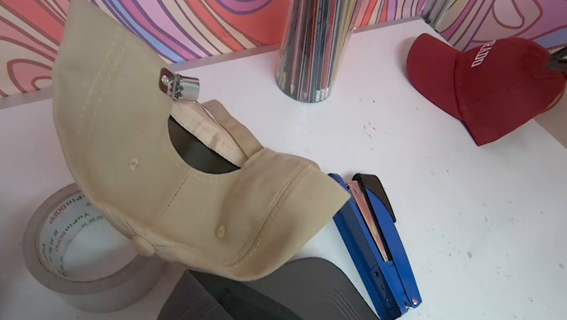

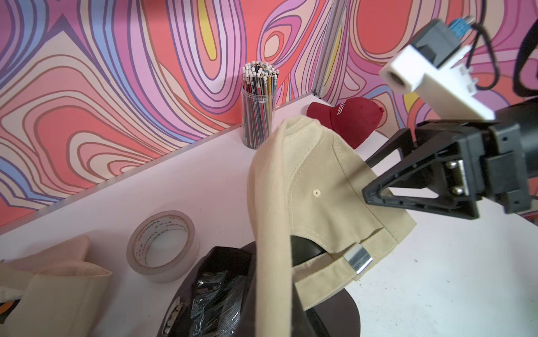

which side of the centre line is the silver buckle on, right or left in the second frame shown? right
